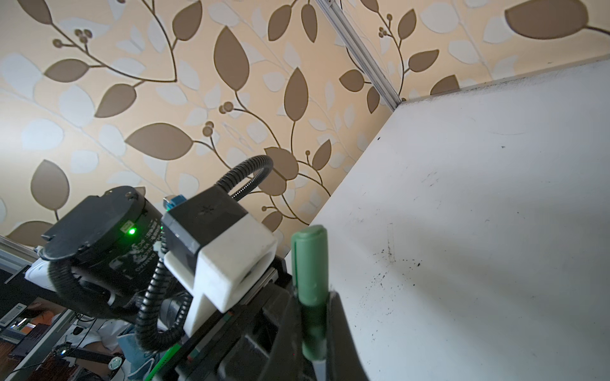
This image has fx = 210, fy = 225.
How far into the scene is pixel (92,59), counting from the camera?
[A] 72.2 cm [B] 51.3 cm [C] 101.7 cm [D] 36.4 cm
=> [B] 51.3 cm
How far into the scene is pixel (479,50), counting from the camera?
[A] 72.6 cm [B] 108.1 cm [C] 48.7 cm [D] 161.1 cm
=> [C] 48.7 cm
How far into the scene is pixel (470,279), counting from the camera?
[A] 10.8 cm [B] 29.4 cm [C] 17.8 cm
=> [B] 29.4 cm
